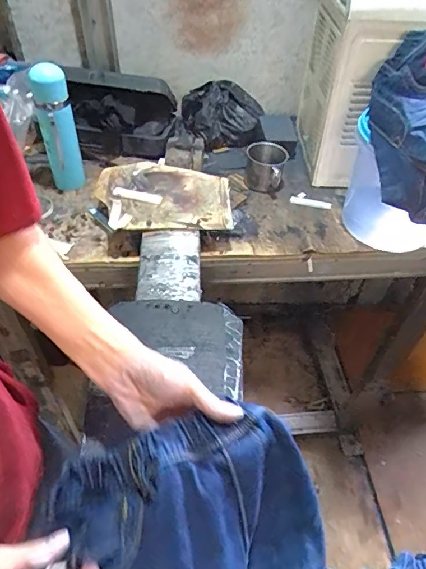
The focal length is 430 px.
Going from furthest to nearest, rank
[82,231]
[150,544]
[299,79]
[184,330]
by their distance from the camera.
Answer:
1. [299,79]
2. [82,231]
3. [184,330]
4. [150,544]

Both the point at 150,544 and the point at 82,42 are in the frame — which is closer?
the point at 150,544

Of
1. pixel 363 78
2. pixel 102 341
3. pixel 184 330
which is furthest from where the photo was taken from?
pixel 363 78

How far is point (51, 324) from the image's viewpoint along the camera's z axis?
0.440 m

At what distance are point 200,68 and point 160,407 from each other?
0.904 metres

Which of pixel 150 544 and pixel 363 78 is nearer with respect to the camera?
pixel 150 544

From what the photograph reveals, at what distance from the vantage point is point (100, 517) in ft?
1.345

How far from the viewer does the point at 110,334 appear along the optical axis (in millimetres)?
454

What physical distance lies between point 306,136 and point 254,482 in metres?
0.737

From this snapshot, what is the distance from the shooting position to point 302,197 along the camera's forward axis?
852mm

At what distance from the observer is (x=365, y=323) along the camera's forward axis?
154.2 centimetres

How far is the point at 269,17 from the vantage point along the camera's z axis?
992 mm

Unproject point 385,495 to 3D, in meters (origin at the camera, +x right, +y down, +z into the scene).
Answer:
(0.518, 0.633, 1.306)

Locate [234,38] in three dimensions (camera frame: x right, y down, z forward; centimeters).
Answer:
(5.1, -57.9, 102.3)

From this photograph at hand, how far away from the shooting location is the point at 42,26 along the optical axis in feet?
3.291

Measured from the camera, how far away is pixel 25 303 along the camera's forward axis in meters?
0.433

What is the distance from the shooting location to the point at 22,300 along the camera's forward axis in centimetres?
43.2

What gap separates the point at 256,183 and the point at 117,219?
0.311 meters

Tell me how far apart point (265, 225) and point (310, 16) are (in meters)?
0.435

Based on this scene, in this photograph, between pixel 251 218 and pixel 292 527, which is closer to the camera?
pixel 292 527

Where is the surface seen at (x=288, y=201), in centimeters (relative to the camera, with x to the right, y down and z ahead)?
(14.8, -16.3, 85.4)

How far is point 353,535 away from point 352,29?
1.225m

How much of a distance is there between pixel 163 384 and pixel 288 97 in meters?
0.829
